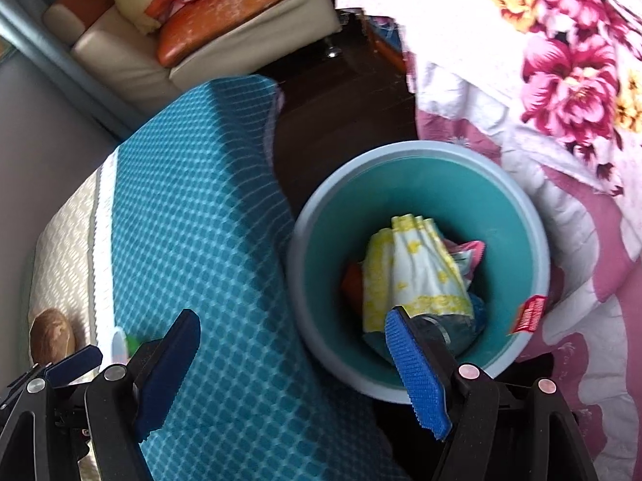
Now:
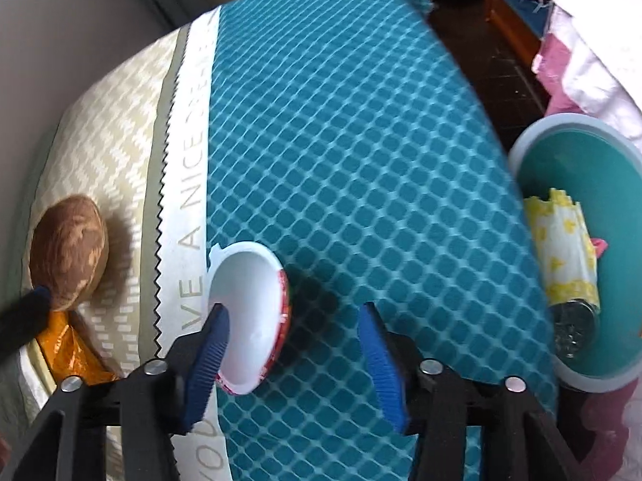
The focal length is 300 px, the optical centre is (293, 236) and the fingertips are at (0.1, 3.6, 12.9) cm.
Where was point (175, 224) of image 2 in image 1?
[102, 320]
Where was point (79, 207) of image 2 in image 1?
[54, 315]
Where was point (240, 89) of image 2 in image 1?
[123, 226]
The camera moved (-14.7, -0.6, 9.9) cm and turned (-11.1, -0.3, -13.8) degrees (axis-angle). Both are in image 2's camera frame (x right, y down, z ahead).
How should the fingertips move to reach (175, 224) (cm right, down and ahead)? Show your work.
In image 1: (102, 320)
Lens distortion: too large to triangulate
Estimated depth: about 19.3 cm
Right of the camera: about -8.0 cm
Down from the camera: about -0.8 cm
From the fingertips = (right, down, depth) - fingertips = (-8.0, -0.8, 19.3) - (0.1, 3.6, 12.9) = (-8.1, -4.4, 6.4) cm
Is that point where the fingertips would close? no
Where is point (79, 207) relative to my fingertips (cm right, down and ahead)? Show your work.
In image 1: (54, 315)
Lens distortion: too large to triangulate
Estimated depth: about 21.8 cm
Right of the camera: about -19.2 cm
Down from the camera: about -2.6 cm
From the fingertips = (right, down, depth) - fingertips = (-19.2, -2.6, 21.8) - (0.1, 3.6, 12.9) = (-19.3, -6.2, 8.9) cm
Is that point where the fingertips would close? no
